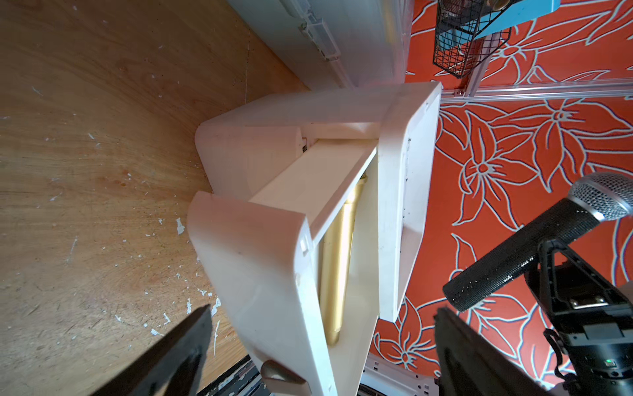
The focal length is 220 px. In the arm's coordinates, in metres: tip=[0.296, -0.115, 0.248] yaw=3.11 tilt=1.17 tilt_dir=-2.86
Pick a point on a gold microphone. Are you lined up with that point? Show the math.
Gold microphone: at (339, 234)
Where the gripper would land if lowered straight down: (279, 304)
Gap right in the image ≈ 0.149 m
Gap up in the image ≈ -0.021 m (as if seen from straight overhead; perspective puts the point's pixel above the landing spot)
Image right, in the arm's axes = (cos(yaw), sin(yaw)) = (cos(3.11), sin(3.11)) = (-1.000, 0.032)
Image up, in the arm's axes = (-sin(yaw), cos(yaw)) = (-0.032, -1.000)
Move = gap right × image right + gap up × image up = 0.149 × (-1.000, 0.032) + (-0.021) × (-0.032, -1.000) = (-0.148, 0.026) m
New position = tip + move = (0.296, -0.115) + (-0.148, 0.026) = (0.148, -0.089) m
Distance to move = √((-0.148)² + 0.026²) = 0.150 m
Lined up (within 0.02 m)? 0.150 ≥ 0.02, so no
